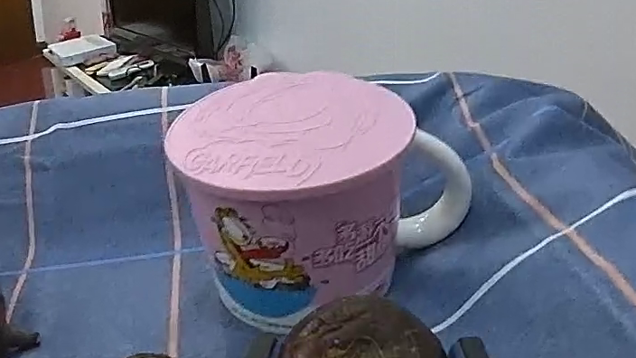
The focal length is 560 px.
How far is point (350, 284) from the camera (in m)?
0.228
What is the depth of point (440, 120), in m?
0.325
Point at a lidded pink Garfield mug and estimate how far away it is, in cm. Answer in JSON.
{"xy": [297, 202], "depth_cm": 19.2}
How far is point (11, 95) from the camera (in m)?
3.001
